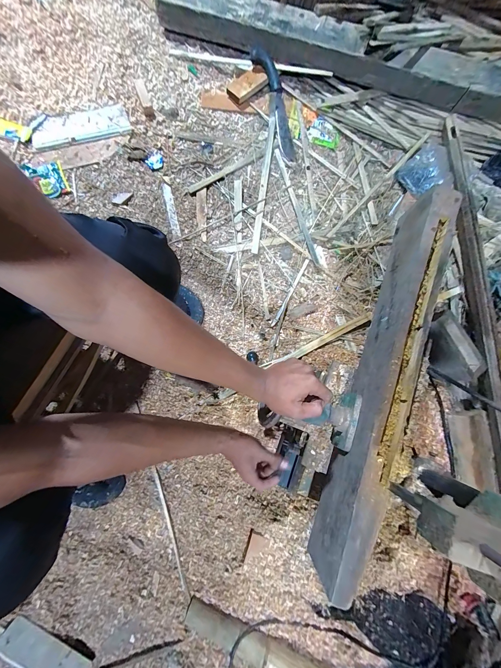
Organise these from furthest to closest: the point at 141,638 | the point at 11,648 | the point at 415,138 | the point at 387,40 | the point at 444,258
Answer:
1. the point at 415,138
2. the point at 387,40
3. the point at 141,638
4. the point at 11,648
5. the point at 444,258

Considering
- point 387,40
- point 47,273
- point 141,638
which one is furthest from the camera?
point 387,40

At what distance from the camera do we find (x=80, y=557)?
0.62 meters

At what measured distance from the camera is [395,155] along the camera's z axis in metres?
0.88

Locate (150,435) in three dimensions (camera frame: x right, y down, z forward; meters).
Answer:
(-0.146, 0.149, 0.385)

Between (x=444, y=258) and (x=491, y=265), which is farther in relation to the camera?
(x=491, y=265)

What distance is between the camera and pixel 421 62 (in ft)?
2.65

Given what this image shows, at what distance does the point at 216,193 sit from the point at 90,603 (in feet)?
3.69

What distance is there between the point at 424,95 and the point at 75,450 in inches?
52.11

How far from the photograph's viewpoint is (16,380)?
40.3 centimetres

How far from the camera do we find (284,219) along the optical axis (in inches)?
32.06

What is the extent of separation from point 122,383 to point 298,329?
1.630 feet

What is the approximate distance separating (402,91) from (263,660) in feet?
5.22

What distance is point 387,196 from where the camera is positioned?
2.812 feet

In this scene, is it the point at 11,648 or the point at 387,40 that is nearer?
the point at 11,648

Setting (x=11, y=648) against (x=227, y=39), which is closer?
(x=11, y=648)

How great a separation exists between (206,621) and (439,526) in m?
0.66

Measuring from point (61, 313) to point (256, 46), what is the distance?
3.614 feet

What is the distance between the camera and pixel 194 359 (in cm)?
29.8

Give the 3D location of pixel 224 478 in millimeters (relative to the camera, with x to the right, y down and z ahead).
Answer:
(-66, 364, 660)

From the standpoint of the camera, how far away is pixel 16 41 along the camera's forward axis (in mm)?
763

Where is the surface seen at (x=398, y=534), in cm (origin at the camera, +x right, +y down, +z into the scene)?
(33.4, 45.5, 59.5)

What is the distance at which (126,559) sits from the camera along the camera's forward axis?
641 mm
